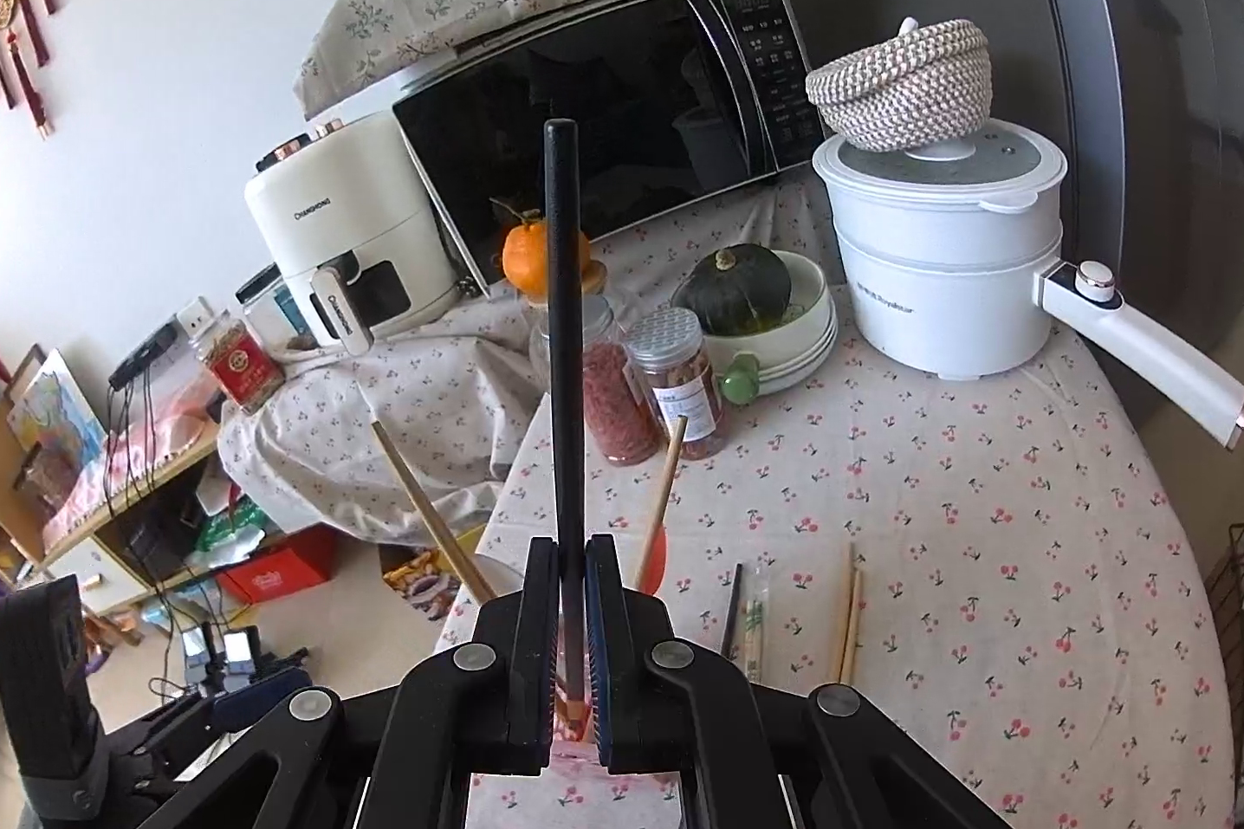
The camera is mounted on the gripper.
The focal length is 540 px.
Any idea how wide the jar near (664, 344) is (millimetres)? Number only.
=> 50
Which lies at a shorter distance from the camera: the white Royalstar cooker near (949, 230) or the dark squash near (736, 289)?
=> white Royalstar cooker
